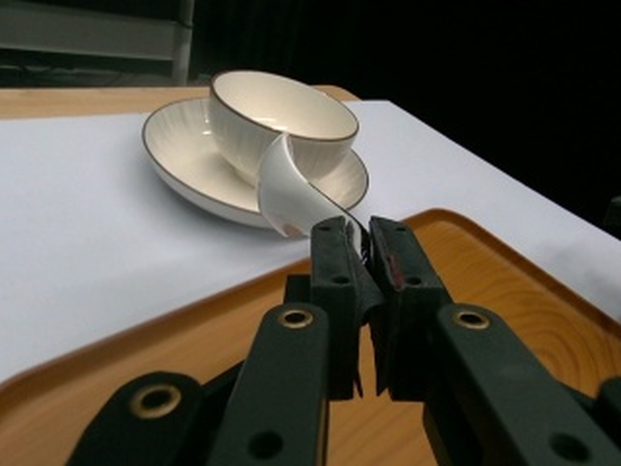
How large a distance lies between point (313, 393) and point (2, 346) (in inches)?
9.72

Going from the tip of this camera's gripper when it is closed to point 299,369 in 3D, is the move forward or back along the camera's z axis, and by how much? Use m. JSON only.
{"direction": "back", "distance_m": 0.053}

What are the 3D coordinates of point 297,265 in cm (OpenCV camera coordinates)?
(-1.0, 2.7, 35.3)

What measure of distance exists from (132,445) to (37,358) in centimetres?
22.8

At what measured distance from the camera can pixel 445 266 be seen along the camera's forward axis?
41.9cm

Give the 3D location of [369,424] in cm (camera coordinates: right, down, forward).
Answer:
(3.7, 12.1, 26.4)

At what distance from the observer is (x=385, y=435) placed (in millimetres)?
261

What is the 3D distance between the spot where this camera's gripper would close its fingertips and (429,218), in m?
0.389

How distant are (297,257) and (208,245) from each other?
0.257 ft

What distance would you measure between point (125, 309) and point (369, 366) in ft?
0.527

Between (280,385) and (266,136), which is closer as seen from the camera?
(280,385)

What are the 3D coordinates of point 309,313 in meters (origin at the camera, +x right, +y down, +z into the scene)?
(0.000, 0.014, 0.073)

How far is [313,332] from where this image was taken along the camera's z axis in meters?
0.068

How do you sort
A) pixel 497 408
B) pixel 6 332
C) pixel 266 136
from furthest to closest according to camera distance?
1. pixel 266 136
2. pixel 6 332
3. pixel 497 408

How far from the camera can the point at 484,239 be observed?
473mm

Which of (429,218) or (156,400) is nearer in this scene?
(156,400)

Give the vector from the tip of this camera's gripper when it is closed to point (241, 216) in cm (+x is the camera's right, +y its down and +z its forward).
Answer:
(-7.0, -2.0, 24.3)

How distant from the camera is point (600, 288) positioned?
46.7cm

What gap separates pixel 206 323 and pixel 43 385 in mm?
97

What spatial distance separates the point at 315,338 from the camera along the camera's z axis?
0.066 metres

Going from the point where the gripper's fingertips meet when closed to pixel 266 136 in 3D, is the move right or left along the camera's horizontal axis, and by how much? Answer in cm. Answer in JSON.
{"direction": "left", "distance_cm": 4.8}

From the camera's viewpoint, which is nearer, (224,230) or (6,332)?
(6,332)

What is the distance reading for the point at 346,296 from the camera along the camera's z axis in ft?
0.259

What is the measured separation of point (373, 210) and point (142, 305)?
0.267 m

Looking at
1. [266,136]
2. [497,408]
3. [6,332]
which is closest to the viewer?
[497,408]

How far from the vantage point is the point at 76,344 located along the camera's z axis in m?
0.244

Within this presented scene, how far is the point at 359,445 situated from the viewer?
9.87 inches
